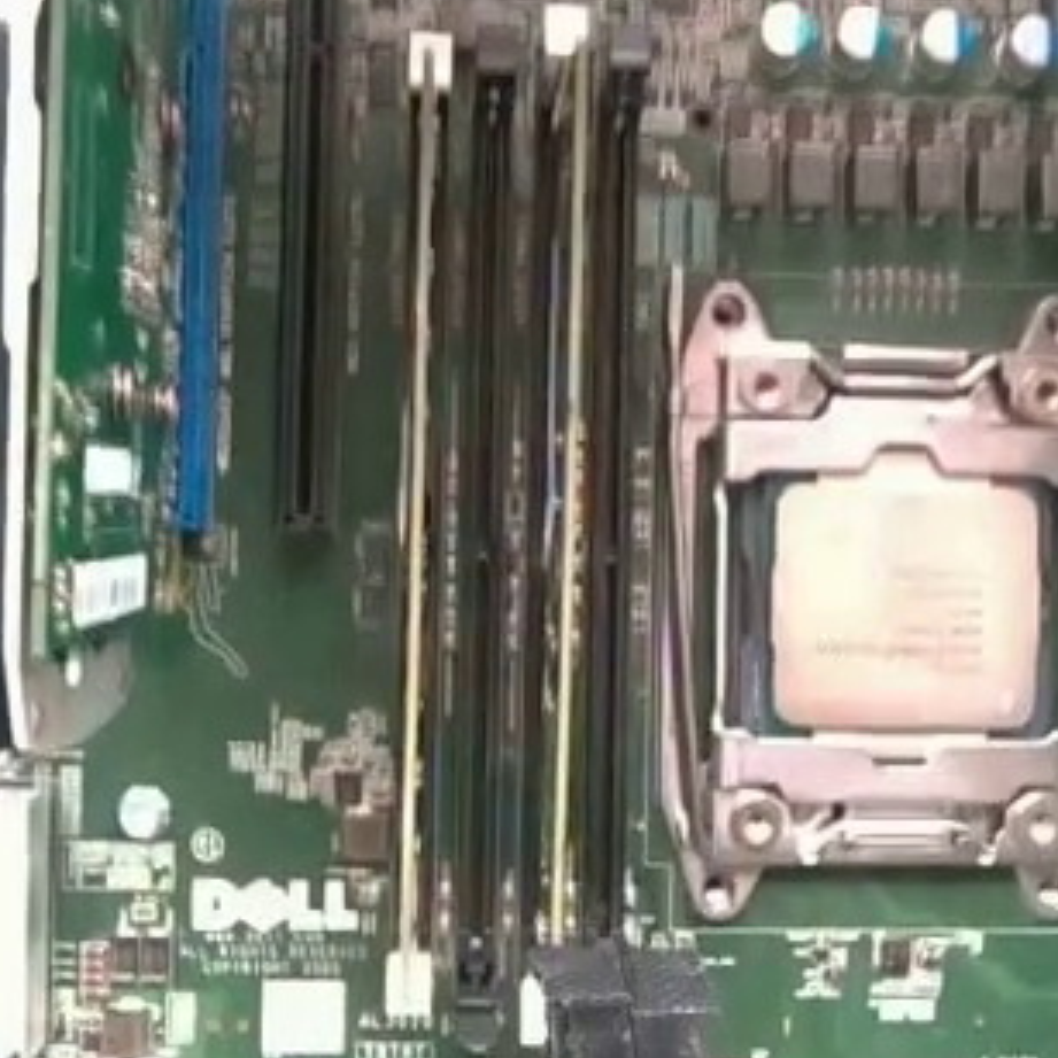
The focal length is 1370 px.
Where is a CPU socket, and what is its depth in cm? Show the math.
Location: (897, 649)
Edges: (895, 867), (908, 351)
Size in pixels = √((908 - 895)² + (867 - 351)²) = 516 px
Real size ≈ 8.4 cm
Distance from the camera = focal length · real size / size in pixels = 1370 · 8.4 / 516 = 22.3 cm
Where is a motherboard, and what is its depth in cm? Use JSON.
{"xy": [370, 363], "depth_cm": 22.2}
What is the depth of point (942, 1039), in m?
0.225
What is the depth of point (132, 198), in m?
0.180
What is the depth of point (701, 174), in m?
0.225
